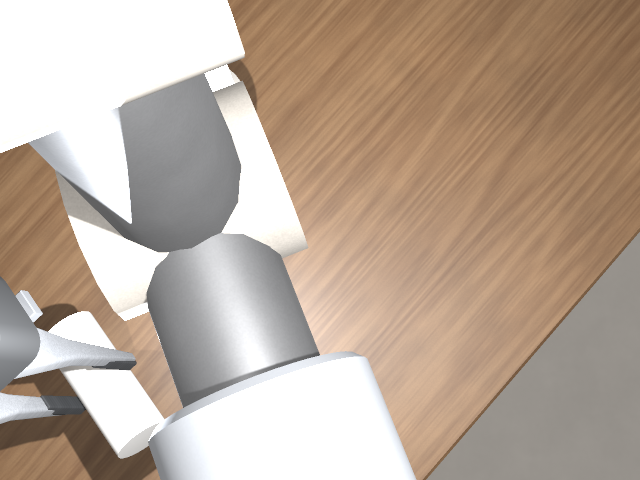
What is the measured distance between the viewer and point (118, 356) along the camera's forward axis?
541 millimetres

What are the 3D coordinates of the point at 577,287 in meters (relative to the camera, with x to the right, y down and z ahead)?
(0.167, 0.031, 0.680)

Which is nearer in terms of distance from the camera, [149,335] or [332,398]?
[332,398]

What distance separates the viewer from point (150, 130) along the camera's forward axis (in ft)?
0.778

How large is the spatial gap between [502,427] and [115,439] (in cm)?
103.9

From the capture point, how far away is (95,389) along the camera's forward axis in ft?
1.801

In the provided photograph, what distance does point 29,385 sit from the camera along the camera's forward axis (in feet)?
2.216

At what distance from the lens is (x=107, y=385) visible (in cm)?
54.9

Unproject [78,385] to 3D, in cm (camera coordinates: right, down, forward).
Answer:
(-12.7, 7.7, 55.4)

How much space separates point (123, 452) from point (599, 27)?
0.411 metres

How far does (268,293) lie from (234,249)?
0.057 ft

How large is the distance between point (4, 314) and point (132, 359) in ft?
0.482

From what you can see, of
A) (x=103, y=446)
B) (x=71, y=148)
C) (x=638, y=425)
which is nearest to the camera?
(x=71, y=148)

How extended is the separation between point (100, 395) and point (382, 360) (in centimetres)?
20.1

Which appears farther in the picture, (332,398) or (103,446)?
(103,446)

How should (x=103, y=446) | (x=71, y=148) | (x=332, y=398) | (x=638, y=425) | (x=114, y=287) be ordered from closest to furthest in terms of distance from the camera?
(x=71, y=148) < (x=332, y=398) < (x=114, y=287) < (x=103, y=446) < (x=638, y=425)

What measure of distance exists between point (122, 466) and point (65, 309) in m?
0.107

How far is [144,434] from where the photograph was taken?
54.7 cm

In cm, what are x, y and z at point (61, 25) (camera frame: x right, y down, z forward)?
(-4.4, -3.6, 17.8)

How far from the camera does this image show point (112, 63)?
0.186 m

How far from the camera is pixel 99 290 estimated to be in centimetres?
68.2

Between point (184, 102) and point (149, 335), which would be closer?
point (184, 102)

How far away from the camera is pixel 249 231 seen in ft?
1.090
